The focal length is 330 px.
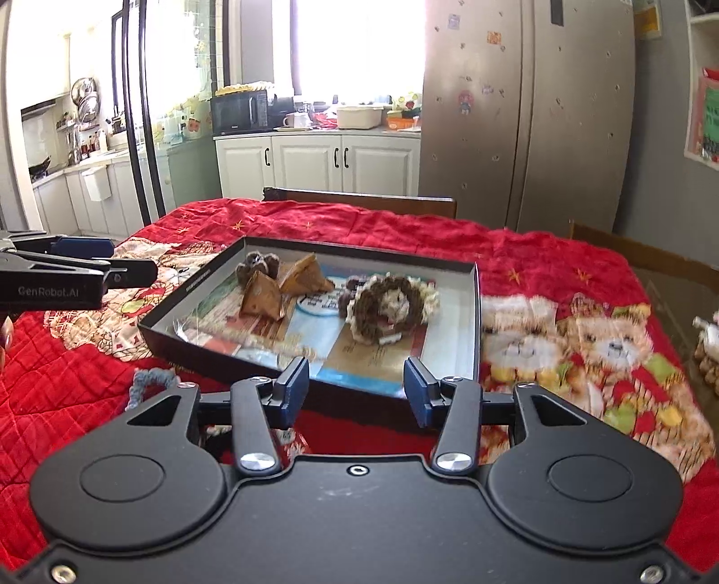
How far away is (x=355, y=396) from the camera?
230mm

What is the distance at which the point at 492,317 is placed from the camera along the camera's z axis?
1.150 ft

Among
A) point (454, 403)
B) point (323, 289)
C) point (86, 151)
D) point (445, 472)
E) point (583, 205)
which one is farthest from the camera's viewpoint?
point (86, 151)

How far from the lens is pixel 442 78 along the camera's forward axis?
1.10 metres

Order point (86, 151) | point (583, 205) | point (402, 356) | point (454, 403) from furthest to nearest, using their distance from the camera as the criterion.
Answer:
1. point (86, 151)
2. point (583, 205)
3. point (402, 356)
4. point (454, 403)

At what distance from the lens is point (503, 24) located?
35.65 inches

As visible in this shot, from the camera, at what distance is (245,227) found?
57.1 centimetres

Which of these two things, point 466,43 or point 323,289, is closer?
point 323,289

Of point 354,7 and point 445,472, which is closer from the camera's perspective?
point 445,472

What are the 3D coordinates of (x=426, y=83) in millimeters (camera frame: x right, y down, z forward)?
(272, -783, 1134)

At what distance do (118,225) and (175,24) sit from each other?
1775 millimetres

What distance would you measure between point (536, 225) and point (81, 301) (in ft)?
4.83

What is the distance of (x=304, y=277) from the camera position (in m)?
0.37

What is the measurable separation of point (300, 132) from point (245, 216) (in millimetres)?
1368

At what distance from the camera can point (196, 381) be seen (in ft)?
0.92

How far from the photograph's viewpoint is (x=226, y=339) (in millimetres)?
323

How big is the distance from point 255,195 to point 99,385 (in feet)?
6.43

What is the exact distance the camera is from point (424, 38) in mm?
1035

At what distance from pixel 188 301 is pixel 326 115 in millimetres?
1831

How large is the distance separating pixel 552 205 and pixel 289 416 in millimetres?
1437

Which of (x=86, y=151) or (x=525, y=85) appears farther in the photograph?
(x=86, y=151)

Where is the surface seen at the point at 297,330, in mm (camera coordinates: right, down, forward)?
(-61, 49, 337)

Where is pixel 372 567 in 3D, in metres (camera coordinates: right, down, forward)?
(0.002, 0.038, 0.033)
